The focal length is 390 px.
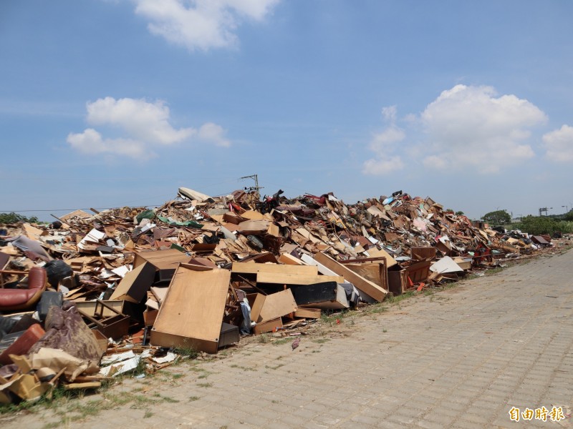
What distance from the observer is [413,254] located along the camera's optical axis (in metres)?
11.7

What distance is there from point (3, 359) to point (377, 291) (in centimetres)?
668

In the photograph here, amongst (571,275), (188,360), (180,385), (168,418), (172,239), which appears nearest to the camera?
(168,418)

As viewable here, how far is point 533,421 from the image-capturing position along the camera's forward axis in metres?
3.10

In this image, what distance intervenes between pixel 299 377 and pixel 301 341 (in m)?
1.55

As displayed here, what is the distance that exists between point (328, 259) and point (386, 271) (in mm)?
1420

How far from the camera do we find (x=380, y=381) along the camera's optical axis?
13.5 ft

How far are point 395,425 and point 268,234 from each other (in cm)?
767

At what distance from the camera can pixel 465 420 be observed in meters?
3.17

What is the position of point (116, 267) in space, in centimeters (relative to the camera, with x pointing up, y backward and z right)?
(-105, -787, -341)

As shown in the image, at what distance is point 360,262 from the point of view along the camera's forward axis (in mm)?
10023

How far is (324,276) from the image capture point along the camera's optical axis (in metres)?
7.71

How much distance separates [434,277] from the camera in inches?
437

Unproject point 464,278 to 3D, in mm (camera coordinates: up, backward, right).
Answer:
(-2021, -12383, 5611)

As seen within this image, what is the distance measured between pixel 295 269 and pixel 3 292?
4.75m

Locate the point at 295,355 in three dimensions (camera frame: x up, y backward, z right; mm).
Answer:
(-1867, -5184, 118)

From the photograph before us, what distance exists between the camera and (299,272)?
25.7 ft

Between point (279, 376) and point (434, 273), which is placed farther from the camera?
point (434, 273)

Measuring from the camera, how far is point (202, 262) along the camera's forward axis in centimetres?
729

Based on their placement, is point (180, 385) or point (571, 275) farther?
point (571, 275)

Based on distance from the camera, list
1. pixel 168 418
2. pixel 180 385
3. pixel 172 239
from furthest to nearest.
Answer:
pixel 172 239 → pixel 180 385 → pixel 168 418

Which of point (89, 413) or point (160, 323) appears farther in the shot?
point (160, 323)

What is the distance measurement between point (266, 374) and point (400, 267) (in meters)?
6.54
